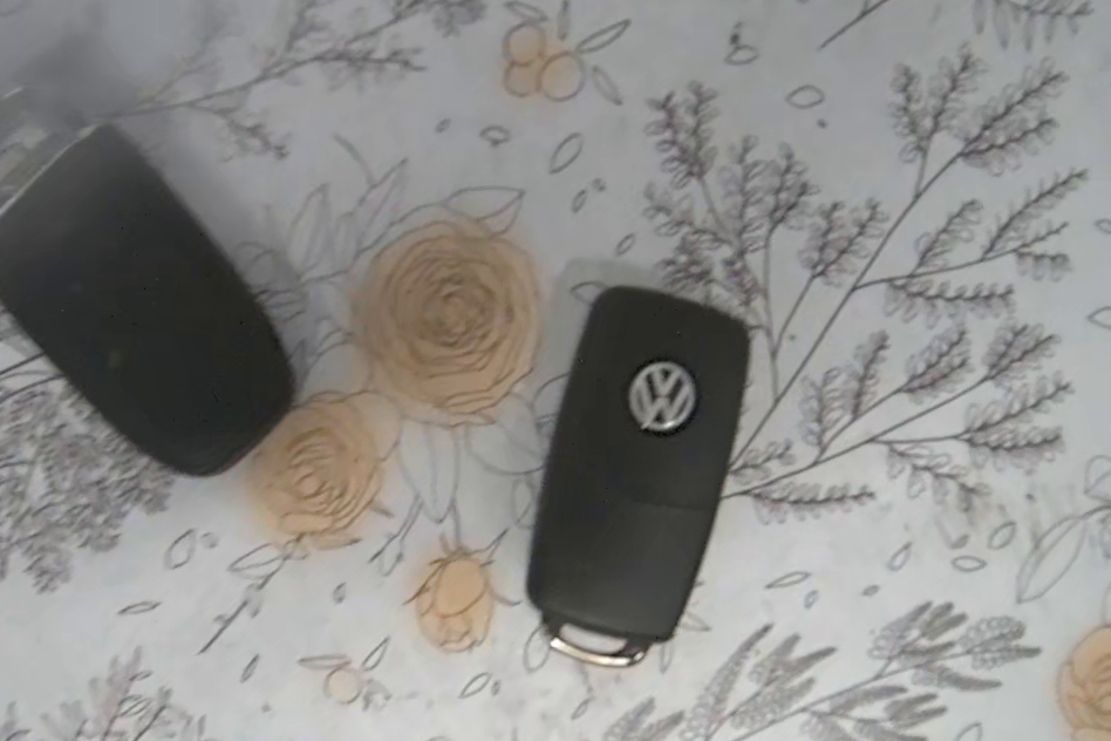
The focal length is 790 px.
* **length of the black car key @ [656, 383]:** 7.3 cm.
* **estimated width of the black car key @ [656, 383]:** 3.4 cm.
